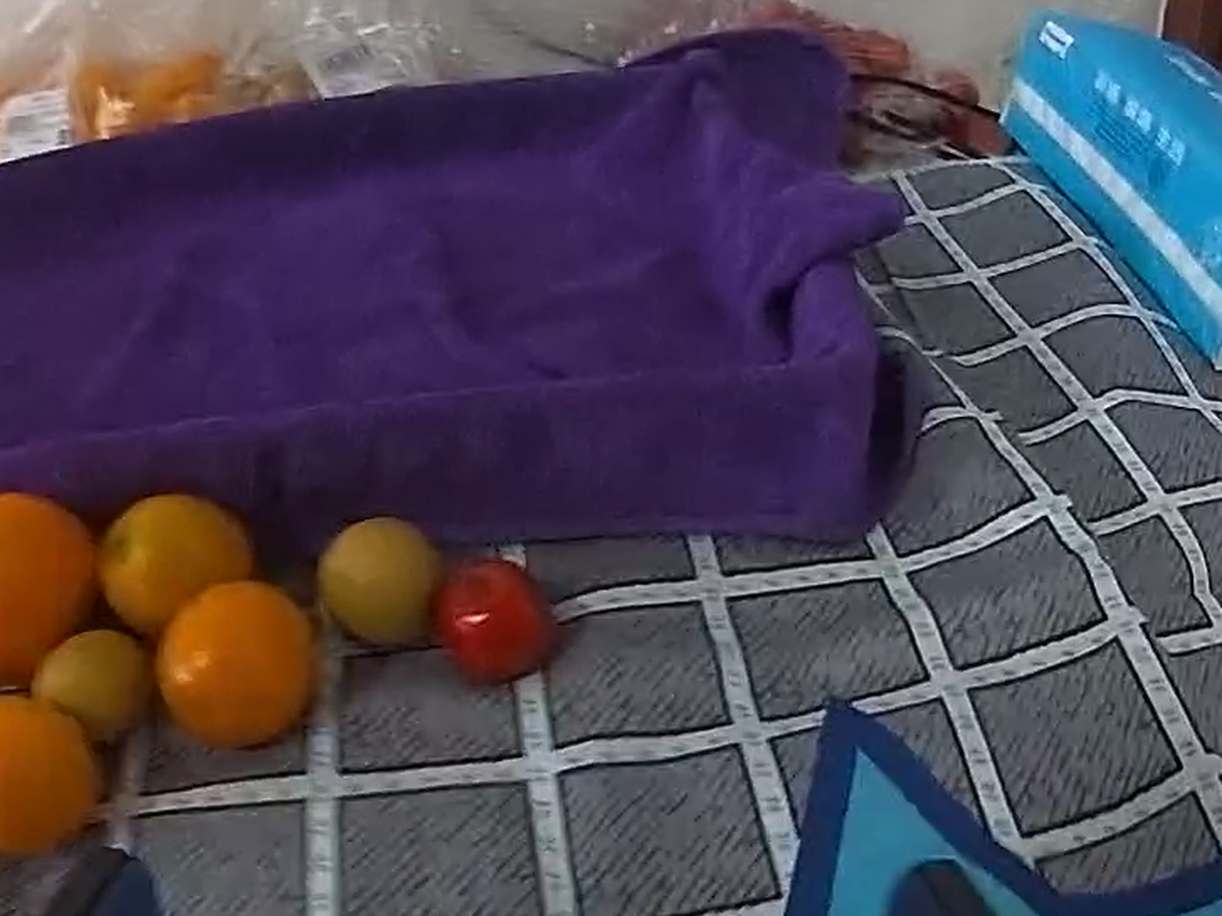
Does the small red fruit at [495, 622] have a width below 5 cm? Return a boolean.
True

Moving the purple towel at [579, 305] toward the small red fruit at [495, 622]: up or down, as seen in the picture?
Down.

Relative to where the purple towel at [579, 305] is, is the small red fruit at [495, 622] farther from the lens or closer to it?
Closer.

